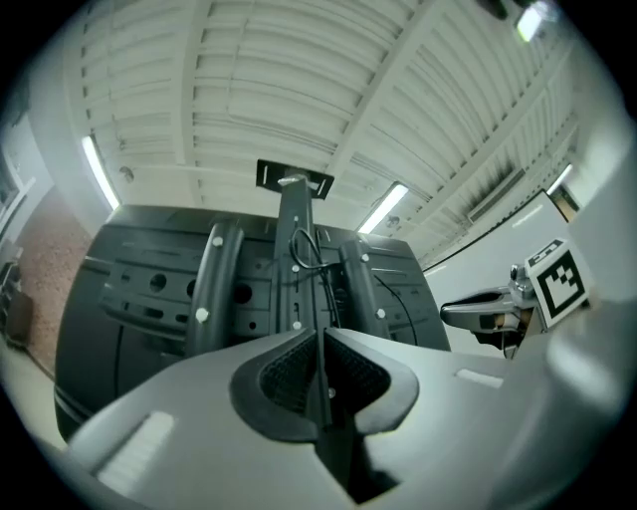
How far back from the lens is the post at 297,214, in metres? The camera is 0.314 metres from the post at 297,214.
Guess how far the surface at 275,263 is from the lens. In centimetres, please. I'd estimate 24.2 centimetres.
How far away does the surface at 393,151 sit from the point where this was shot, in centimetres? Maybe 135.7 centimetres.
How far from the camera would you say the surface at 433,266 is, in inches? 41.5 inches from the camera.
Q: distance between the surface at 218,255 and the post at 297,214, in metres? About 0.188 metres, straight-line.
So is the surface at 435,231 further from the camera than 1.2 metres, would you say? Yes
